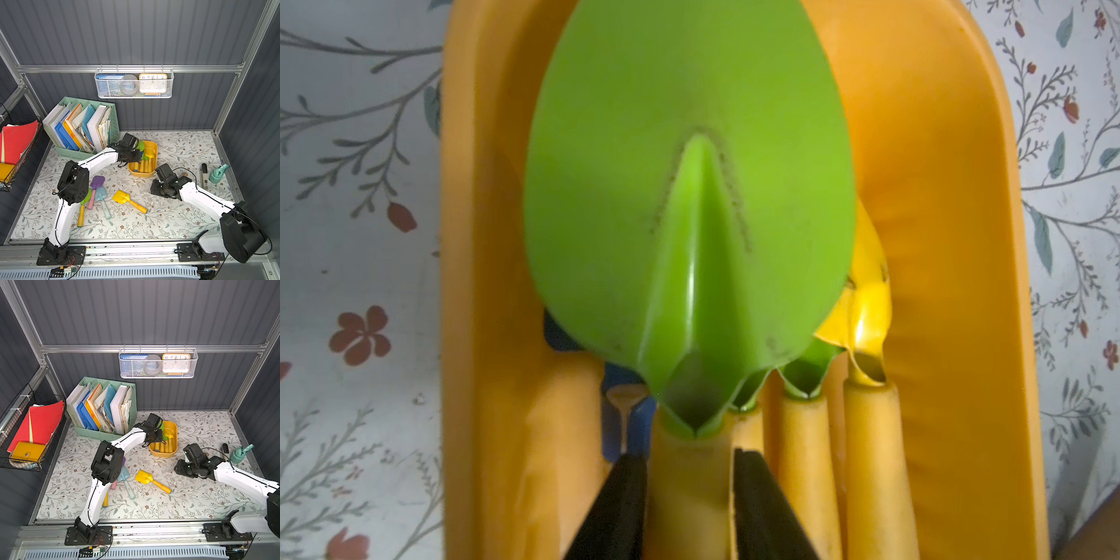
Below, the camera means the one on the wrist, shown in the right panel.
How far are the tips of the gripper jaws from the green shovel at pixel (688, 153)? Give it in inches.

2.9 in

